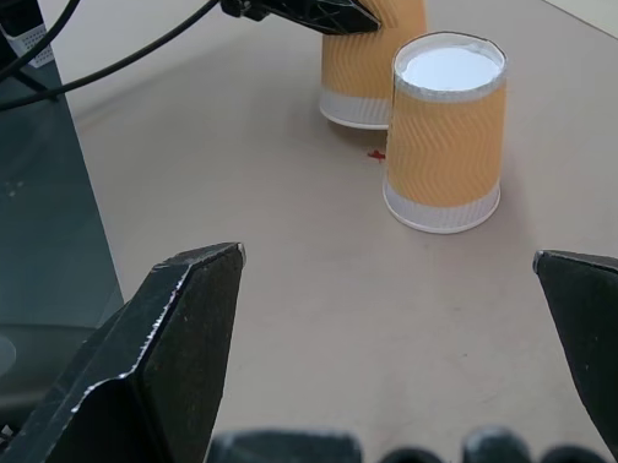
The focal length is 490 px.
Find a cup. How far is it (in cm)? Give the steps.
Pixel: (442, 181)
Edge pixels: (439, 233), (451, 34)
Size in pixels = sqrt((451 - 439)**2 + (233 - 34)**2) = 199 px
Physical size ~ 10.2 cm
Depth = focal length * physical size / size in pixels = 490 * 10.2 / 199 = 25.1 cm
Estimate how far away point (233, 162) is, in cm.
32.1
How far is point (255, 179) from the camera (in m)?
0.309
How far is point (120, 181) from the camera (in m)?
0.318
